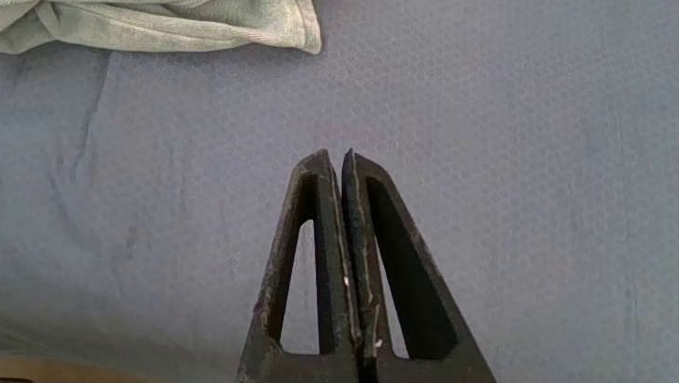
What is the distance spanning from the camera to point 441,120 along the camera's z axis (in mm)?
510

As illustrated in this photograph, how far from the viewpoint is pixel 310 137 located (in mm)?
491

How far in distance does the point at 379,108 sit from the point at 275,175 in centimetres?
10.7

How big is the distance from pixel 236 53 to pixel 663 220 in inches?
15.18

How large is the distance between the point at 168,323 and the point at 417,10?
13.81 inches

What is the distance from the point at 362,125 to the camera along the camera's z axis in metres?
0.499

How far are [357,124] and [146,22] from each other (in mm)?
195

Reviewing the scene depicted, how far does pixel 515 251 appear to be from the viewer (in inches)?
19.06

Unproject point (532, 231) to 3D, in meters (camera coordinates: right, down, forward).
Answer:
(0.154, 0.031, 0.491)

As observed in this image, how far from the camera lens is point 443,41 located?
0.534 m

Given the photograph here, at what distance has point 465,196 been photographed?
0.491 m

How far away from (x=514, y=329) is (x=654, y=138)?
0.213 m

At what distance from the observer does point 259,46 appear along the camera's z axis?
510 millimetres

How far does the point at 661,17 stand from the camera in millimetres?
571

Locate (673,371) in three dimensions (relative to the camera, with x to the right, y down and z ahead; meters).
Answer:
(0.262, 0.141, 0.486)

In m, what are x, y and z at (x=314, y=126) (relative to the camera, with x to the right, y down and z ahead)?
(-0.022, -0.055, 0.494)

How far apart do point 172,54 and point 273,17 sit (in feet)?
0.306

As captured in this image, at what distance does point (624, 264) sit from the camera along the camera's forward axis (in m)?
0.494
